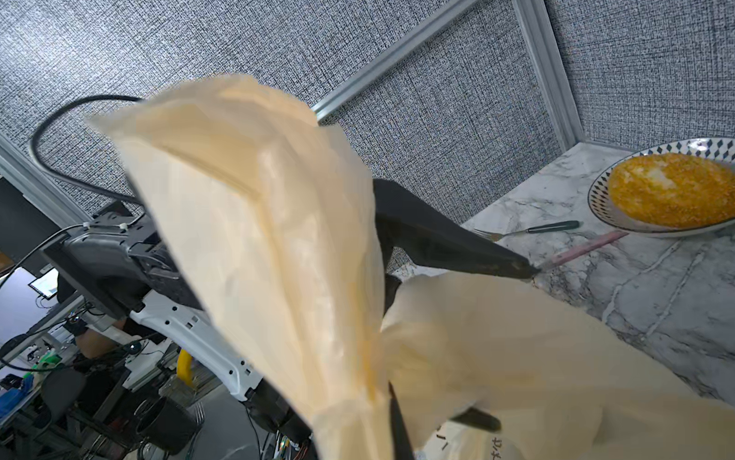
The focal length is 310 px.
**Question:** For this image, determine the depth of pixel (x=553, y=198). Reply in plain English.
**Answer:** From the lens, pixel (x=553, y=198) is about 64.9 centimetres away.

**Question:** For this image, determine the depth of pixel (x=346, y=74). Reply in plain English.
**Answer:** From the lens, pixel (x=346, y=74) is about 67.2 centimetres away.

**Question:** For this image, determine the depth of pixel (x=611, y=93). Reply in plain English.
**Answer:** From the lens, pixel (x=611, y=93) is about 62.0 centimetres away.

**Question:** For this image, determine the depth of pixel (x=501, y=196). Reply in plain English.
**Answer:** From the lens, pixel (x=501, y=196) is about 83.6 centimetres away.

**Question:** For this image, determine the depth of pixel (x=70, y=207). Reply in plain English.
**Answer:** From the lens, pixel (x=70, y=207) is about 70.8 centimetres away.

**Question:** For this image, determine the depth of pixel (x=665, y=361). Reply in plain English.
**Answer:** From the lens, pixel (x=665, y=361) is about 33.7 centimetres away.

